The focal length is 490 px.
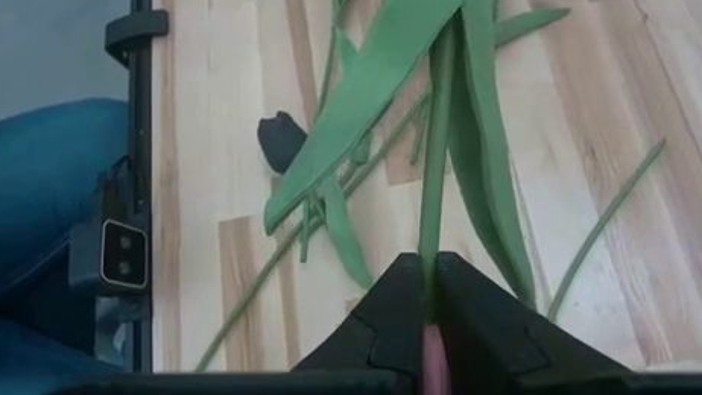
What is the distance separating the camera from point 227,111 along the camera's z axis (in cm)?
40.4

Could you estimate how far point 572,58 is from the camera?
0.35m

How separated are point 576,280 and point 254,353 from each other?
21.8 centimetres

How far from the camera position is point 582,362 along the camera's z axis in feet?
0.19

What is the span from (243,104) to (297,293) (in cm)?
16.1

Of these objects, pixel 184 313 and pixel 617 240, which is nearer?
pixel 617 240

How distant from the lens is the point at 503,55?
1.203ft

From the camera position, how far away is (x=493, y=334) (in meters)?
0.07

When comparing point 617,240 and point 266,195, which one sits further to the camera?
point 266,195

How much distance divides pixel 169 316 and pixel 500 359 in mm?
341

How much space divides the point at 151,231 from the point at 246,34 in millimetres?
181

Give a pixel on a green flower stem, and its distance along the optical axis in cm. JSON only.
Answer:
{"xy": [430, 268], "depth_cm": 9.9}

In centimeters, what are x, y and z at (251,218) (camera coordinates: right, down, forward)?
(-7.3, 1.5, 37.1)

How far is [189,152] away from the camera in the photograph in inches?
15.74

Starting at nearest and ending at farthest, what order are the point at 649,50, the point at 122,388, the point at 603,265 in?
the point at 122,388 < the point at 603,265 < the point at 649,50

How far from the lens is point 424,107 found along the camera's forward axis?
367mm

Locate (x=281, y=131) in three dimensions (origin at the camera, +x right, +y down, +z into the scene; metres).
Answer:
(-0.048, -0.046, 0.347)

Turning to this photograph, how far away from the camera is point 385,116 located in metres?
0.37
